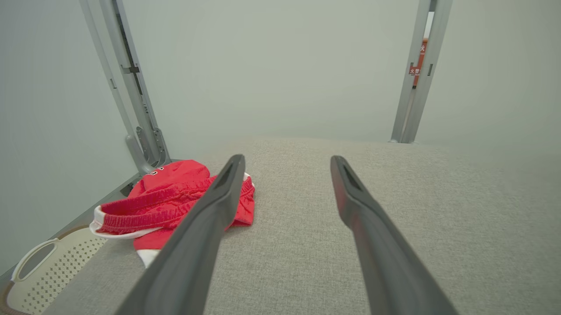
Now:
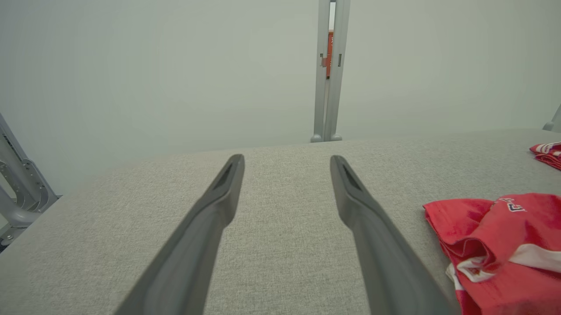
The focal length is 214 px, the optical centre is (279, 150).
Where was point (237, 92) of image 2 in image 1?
[325, 93]
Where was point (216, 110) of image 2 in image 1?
[304, 107]
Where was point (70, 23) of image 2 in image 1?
[208, 29]
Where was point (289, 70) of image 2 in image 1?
[377, 76]
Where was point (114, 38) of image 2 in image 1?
[237, 42]
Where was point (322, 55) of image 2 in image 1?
[413, 64]
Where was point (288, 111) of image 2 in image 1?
[369, 114]
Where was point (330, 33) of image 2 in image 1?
[424, 41]
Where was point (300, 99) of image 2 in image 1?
[382, 104]
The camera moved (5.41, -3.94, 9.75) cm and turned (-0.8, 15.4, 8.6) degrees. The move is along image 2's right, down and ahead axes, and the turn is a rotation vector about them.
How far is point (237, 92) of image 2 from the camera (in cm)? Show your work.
Match in image 1: (325, 93)
Lens distortion: small
Without the rotation = (325, 93) rotated by (0.8, -15.4, -8.6) degrees = (258, 89)
Disparity in x = 258 − 237 = 21 px
Pixels from centre = 258 − 279 = -21 px
Depth = (focal length × move right − pixels from centre × move ahead) / disparity = (214 × 5.41 − (-21) × 9.75) / 21 = (1157.74 − (-204.75)) / 21 = 1362.49 / 21 = 64.9 cm
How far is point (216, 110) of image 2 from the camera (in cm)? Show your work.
Match in image 1: (304, 107)
Lens distortion: small
Without the rotation = (304, 107) rotated by (0.8, -15.4, -8.6) degrees = (239, 105)
Disparity in x = 239 − 216 = 23 px
Pixels from centre = 239 − 279 = -40 px
Depth = (focal length × move right − pixels from centre × move ahead) / disparity = (214 × 5.41 − (-40) × 9.75) / 23 = (1157.74 − (-390)) / 23 = 1547.74 / 23 = 67.3 cm
